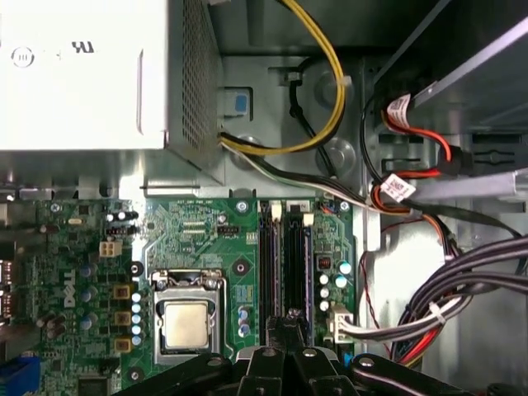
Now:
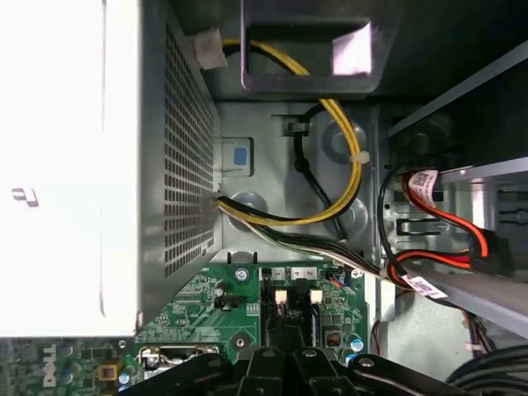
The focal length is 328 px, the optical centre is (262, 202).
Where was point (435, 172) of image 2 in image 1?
[408, 96]
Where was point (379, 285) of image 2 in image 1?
[366, 216]
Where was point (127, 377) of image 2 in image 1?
[139, 296]
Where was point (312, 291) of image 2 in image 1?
[304, 215]
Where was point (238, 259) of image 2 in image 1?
[238, 194]
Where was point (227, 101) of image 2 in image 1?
[230, 54]
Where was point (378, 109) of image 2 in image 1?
[364, 61]
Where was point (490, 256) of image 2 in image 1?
[453, 160]
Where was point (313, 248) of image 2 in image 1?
[306, 182]
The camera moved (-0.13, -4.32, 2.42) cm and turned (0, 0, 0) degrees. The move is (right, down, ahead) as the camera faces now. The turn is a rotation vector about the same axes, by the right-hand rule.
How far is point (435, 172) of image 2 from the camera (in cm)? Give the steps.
Match in image 1: (408, 96)
Lens distortion: small
With the camera's turn undone = (408, 96) rotated by (0, 0, 0) degrees = (408, 96)
Parallax in y = 96 - 172 = -76 px
Pixels from centre = 96 - 202 = -106 px
Depth = (focal length * move down - pixels from centre * move ahead) / parallax = (328 * (-4.32) - (-106) * 2.42) / (-76) = (-1416.96 - (-256.52)) / (-76) = -1160.44 / (-76) = 15.3 cm
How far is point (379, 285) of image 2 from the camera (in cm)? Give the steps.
Match in image 1: (366, 216)
Lens distortion: small
With the camera's turn undone = (366, 216) rotated by (0, 0, 0) degrees = (366, 216)
Parallax in y = 216 - 285 = -69 px
Pixels from centre = 216 - 202 = 14 px
Depth = (focal length * move down - pixels from centre * move ahead) / parallax = (328 * (-4.32) - 14 * 2.42) / (-69) = (-1416.96 - 33.88) / (-69) = -1450.84 / (-69) = 21.0 cm
